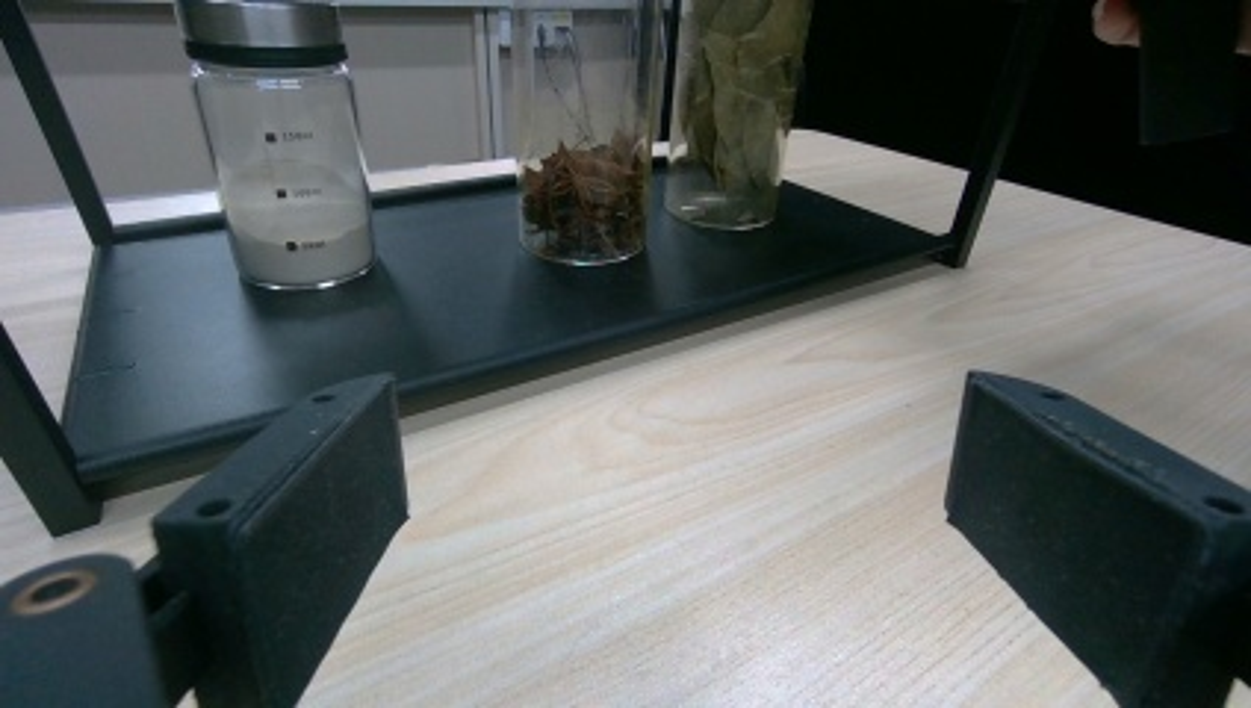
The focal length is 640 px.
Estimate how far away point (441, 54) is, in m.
1.522
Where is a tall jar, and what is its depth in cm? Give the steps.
Position in the image: (272, 81)
Opposite edges: (209, 152), (354, 122)
Span in pixels = √((354 - 209)² + (152 - 122)²) = 148 px
Actual span ≈ 5.4 cm
Distance = focal length · actual span / span in pixels = 640 · 5.4 / 148 = 23.4 cm
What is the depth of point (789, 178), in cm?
49.1
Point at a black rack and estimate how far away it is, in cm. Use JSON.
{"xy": [470, 317], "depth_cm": 25.9}
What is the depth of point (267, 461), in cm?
7.1
